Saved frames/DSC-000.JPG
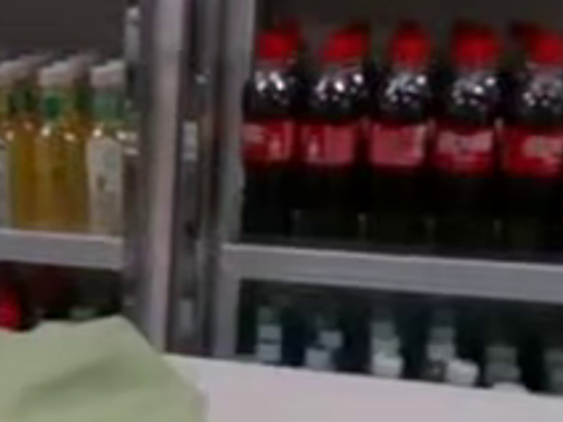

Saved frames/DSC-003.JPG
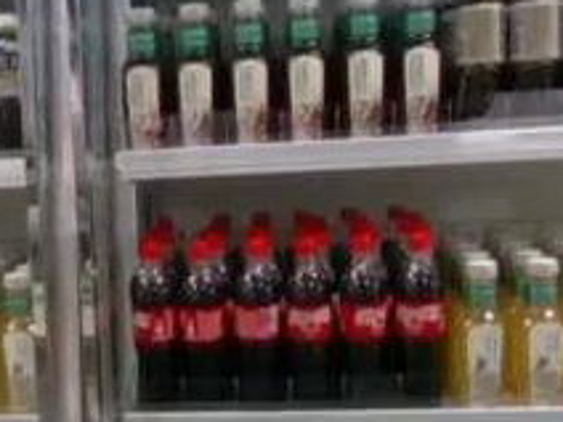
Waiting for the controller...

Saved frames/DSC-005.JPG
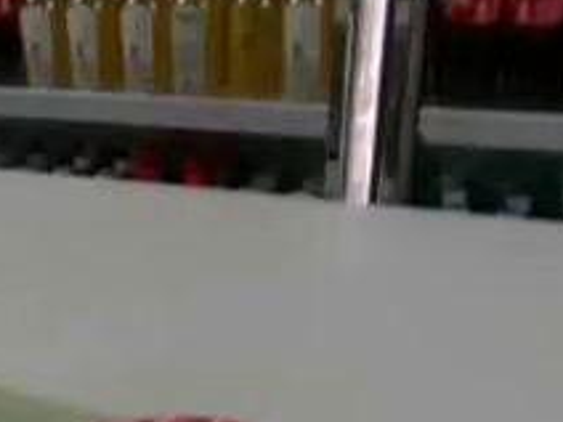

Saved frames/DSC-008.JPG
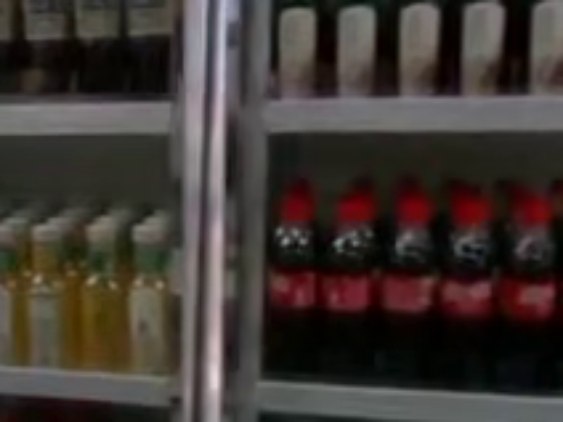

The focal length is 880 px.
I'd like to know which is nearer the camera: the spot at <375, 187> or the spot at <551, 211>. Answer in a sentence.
For the spot at <375, 187> versus the spot at <551, 211>, closer to the camera is the spot at <551, 211>.

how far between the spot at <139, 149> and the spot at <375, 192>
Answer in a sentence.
The spot at <139, 149> and the spot at <375, 192> sit about 15.0 in from each other.

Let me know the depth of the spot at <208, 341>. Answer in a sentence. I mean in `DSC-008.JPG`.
The spot at <208, 341> sits 40.7 in from the camera.

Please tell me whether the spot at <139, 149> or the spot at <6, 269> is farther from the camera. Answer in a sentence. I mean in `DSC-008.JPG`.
Given the spot at <139, 149> and the spot at <6, 269>, the farther one from the lens is the spot at <139, 149>.

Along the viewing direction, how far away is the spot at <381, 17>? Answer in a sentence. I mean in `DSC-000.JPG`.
Seen from the camera, the spot at <381, 17> lies at a depth of 50.0 in.

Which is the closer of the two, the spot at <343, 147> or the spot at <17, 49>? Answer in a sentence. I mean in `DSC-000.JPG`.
From the camera's viewpoint, the closer of the spot at <343, 147> and the spot at <17, 49> is the spot at <343, 147>.

